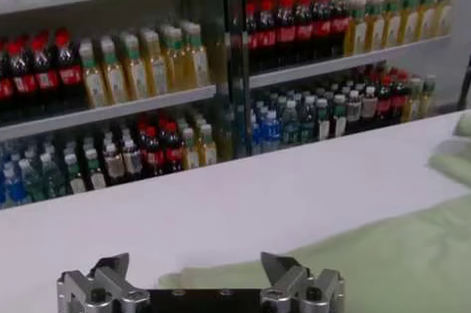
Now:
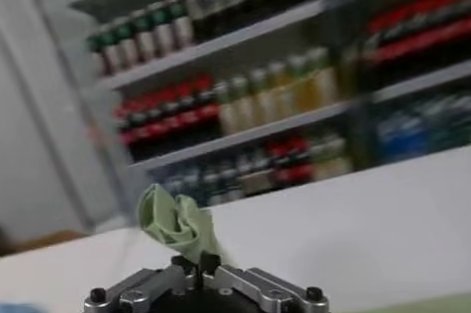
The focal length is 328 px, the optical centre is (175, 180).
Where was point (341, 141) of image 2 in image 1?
[209, 127]
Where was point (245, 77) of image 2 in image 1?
[114, 41]
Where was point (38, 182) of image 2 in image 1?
out of view
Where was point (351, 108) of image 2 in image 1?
[219, 93]
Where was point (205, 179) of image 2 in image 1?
[63, 159]
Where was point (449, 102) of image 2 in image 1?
[302, 98]
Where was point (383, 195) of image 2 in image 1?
[280, 190]
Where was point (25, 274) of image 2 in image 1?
out of view
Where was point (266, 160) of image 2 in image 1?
[134, 141]
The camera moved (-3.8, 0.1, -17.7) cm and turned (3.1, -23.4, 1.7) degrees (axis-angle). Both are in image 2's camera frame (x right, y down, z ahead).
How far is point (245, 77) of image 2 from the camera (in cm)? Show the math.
In image 1: (114, 41)
Lens distortion: small
Corrected for the turn = (114, 41) rotated by (-3.1, 23.4, -1.7) degrees = (246, 61)
Parallax in y = 61 − 77 = -16 px
Pixels from centre = 61 − 180 = -119 px
Depth = (focal length × move down − pixels from centre × move ahead) / parallax = (328 × 0.1 − (-119) × (-17.7)) / (-16) = (32.8 − 2106.3) / (-16) = -2073.5 / (-16) = 129.6 cm
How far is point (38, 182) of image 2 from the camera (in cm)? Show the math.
In image 1: out of view, so can't triangulate
Depth ≈ 227.3 cm
